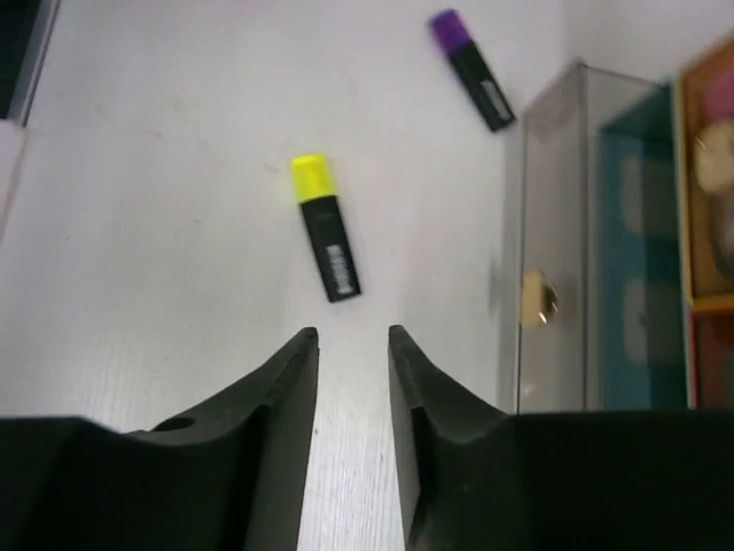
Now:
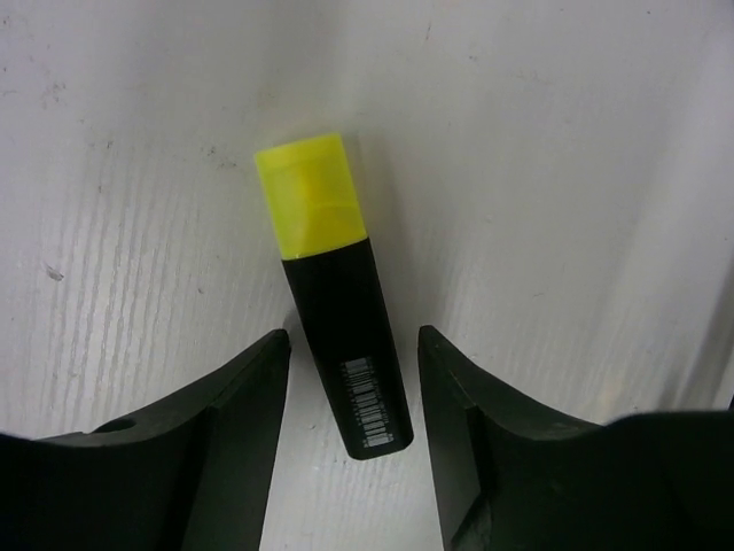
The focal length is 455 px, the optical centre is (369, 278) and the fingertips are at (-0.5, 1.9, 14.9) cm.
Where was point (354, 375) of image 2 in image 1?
[332, 254]
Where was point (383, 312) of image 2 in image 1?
[344, 228]
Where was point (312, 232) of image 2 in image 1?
[317, 187]
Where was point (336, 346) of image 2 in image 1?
[323, 239]
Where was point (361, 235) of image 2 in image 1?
[334, 193]
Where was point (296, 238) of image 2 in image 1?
[311, 189]
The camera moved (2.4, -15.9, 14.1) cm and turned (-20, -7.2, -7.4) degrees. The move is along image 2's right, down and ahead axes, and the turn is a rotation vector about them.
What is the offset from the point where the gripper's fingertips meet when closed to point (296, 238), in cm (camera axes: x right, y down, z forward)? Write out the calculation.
In image 1: (311, 189)
Lens distortion: small
With the camera's turn undone = (311, 189) rotated by (20, 7.2, 7.4) degrees = (390, 1)
Disparity in y = 1 - 238 = -237 px
Pixels from centre = 1 - 278 = -277 px
Depth = (focal length · move down - pixels from centre · move ahead) / disparity = (455 · (-15.9) - (-277) · 14.1) / (-237) = (-7234.5 - (-3905.7)) / (-237) = -3328.8 / (-237) = 14.0 cm
Right of the camera = (x - centre x) · depth / focal length = (296 - 369) · 14.0 / 455 = -2.2 cm
Down from the camera = (y - centre y) · depth / focal length = (238 - 278) · 14.0 / 455 = -1.2 cm
From the fingertips = (right, down, depth) - fingertips = (-2.2, -1.2, 14.0) - (-0.5, 1.9, 14.9) = (-1.7, -3.1, -0.9) cm
Is that point where the fingertips would close? no
